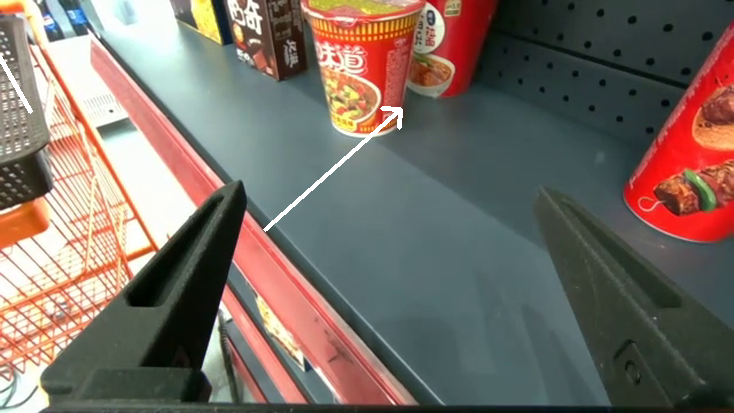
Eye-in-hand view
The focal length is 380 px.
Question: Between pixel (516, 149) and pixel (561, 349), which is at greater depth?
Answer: pixel (516, 149)

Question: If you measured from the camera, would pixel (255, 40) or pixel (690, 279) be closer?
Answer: pixel (690, 279)

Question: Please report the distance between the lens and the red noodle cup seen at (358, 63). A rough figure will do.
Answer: 10 inches

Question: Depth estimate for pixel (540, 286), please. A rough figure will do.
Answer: 8 inches

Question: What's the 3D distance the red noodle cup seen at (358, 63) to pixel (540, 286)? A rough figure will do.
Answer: 7 inches

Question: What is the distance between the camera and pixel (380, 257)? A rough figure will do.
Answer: 9 inches

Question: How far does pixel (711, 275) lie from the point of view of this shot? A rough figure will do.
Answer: 8 inches

